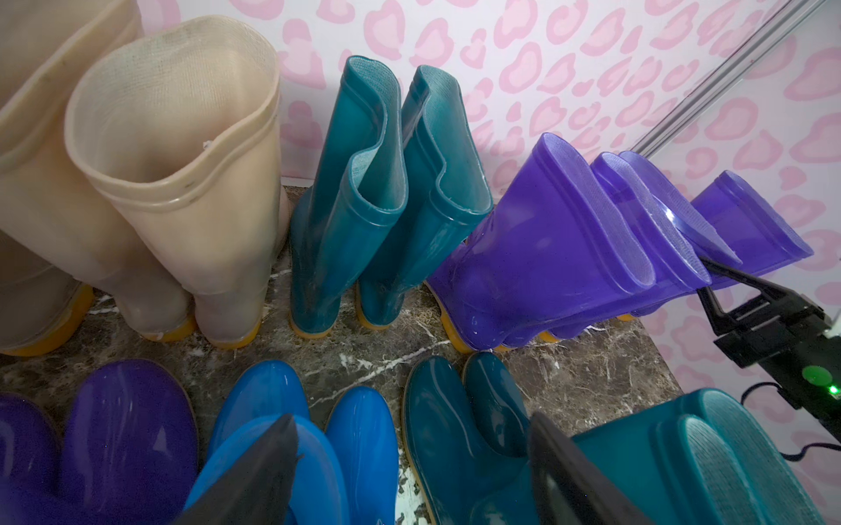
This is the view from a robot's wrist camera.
how much do we translate the arm in the plane perpendicular to the gripper's axis to target the dark teal rain boot near 348,210
Give it in centimeters.
Answer: left 3.7 / up 3.3
gripper to the bright blue boot near 360,427: go left or go right?
Answer: left
With 8 cm more along my pointing direction, would I still be short of the purple boot near 553,257?
Answer: yes
After going 6 cm forward, am I still short of the bright blue boot near 360,427?
Answer: yes
Which way is the purple boot near 553,257, left or right of the gripper jaws?
Answer: right
By how much should the gripper move forward to bring its tips level with the dark teal rain boot near 348,210? Give it in centimeters. Just the number.
Answer: 11.0
